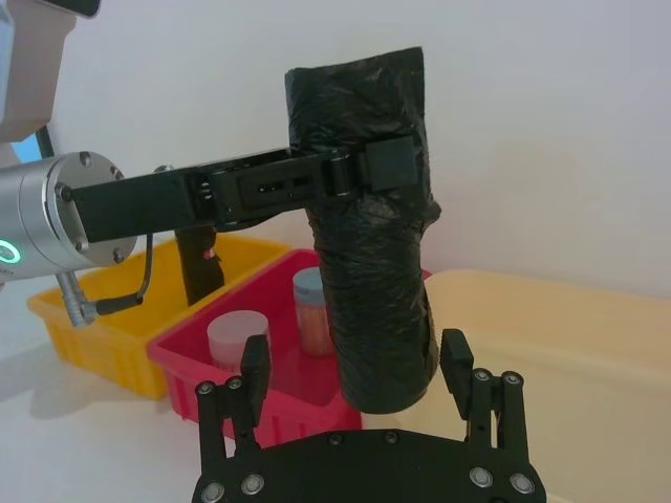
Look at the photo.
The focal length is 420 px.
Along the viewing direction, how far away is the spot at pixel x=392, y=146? Approximately 5.6 in
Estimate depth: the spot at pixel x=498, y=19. Approximately 15.4 in
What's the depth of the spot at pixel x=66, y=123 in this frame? Approximately 30.6 in
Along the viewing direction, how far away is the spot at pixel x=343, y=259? Approximately 6.2 in
